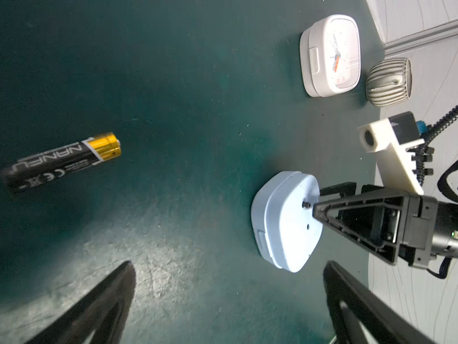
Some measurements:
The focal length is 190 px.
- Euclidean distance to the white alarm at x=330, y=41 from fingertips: 27.0 centimeters
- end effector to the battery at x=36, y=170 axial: 1.7 centimeters
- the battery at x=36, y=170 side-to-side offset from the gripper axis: 9.0 centimeters left
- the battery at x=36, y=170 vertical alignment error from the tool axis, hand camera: 4.6 centimeters up
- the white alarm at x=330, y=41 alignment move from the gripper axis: 12.4 centimeters right, 11.0 centimeters up
